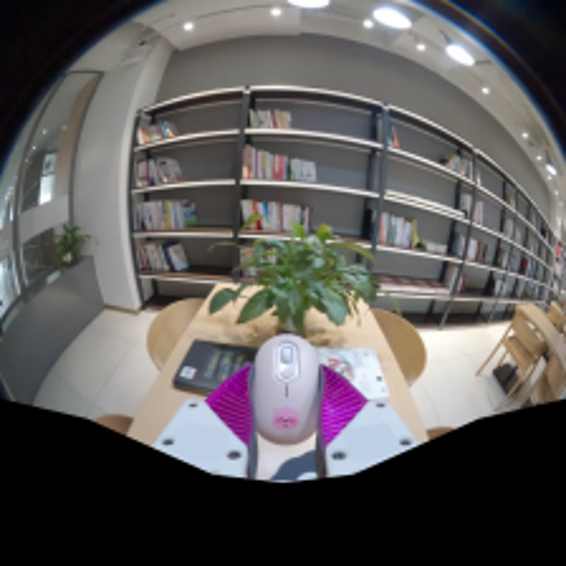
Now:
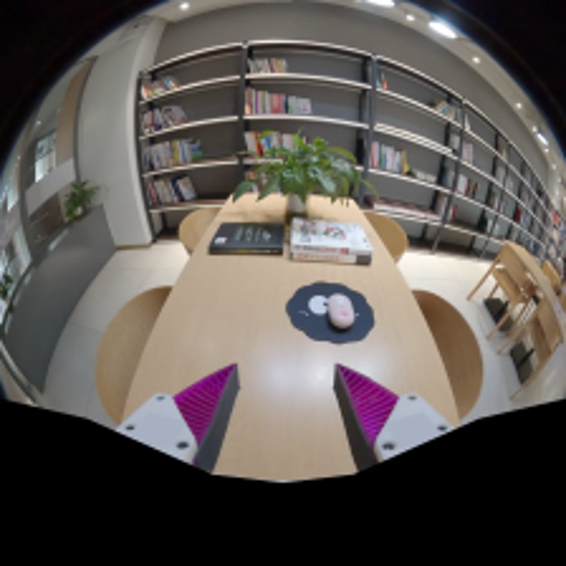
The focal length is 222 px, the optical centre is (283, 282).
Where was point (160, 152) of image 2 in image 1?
[152, 212]
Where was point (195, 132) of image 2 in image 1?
[190, 193]
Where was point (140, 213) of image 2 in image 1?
[129, 276]
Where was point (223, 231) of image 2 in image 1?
[194, 356]
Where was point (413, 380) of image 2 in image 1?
out of view
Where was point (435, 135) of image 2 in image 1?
[446, 197]
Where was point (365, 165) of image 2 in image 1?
[372, 241]
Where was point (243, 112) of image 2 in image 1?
[241, 175]
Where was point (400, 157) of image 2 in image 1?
[410, 228]
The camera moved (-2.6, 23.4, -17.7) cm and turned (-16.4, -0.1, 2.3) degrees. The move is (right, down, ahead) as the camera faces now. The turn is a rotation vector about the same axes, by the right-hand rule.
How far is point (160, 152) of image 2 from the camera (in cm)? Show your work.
Match in image 1: (152, 212)
Lens distortion: too large to triangulate
Depth by eye ≈ 168.6 cm
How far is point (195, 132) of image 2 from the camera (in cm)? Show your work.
Match in image 1: (190, 193)
Lens distortion: too large to triangulate
Depth by eye ≈ 174.3 cm
